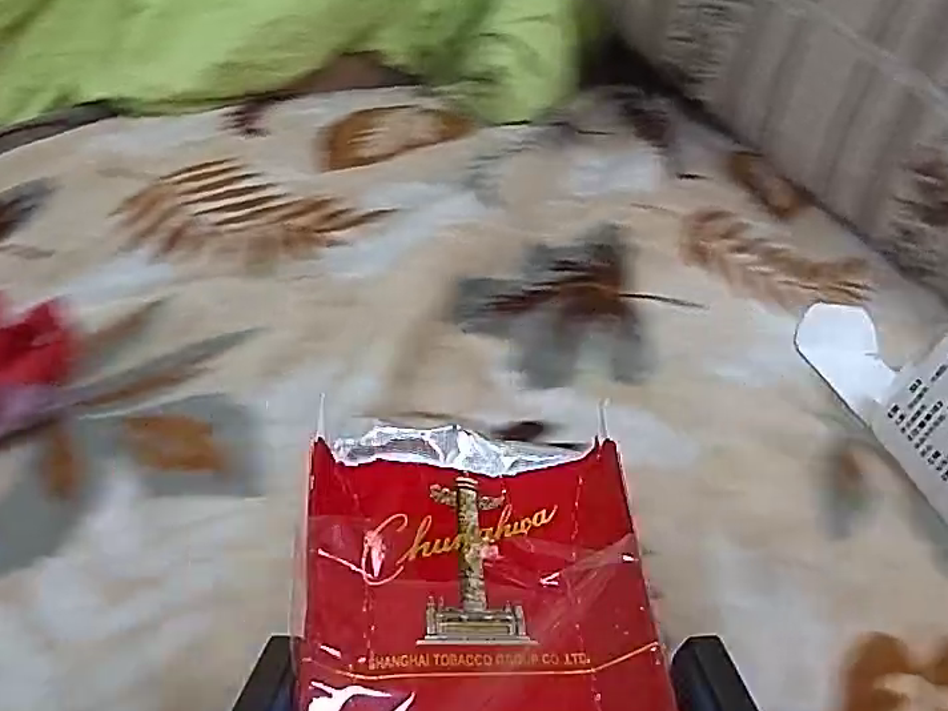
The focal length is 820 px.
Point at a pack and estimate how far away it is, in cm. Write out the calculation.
Position in the image: (486, 690)
Opposite edges: (297, 679), (667, 666)
Size in pixels = √((667 - 297)² + (679 - 666)²) = 370 px
True size ≈ 5.1 cm
Distance = focal length · true size / size in pixels = 820 · 5.1 / 370 = 11.3 cm
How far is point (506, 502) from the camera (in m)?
0.130
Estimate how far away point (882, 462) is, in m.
0.364
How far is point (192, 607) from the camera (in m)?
0.231
